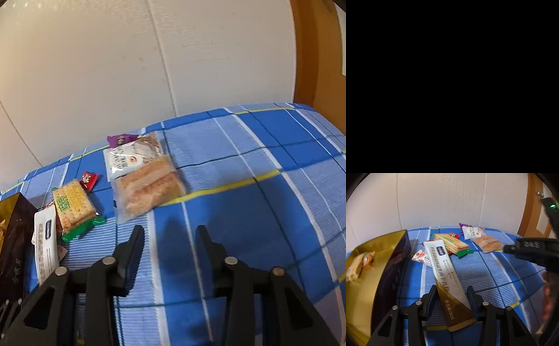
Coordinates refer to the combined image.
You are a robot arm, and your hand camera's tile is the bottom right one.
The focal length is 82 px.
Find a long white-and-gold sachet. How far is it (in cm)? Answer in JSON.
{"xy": [444, 271], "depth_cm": 12.6}
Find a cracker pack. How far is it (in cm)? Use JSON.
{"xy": [452, 243], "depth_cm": 17.2}
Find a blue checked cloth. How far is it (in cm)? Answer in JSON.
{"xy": [479, 274], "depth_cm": 15.2}
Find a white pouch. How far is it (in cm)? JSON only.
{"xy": [472, 232], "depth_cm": 24.4}
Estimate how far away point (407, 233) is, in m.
0.17
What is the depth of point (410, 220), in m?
0.30
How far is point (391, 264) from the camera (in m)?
0.10
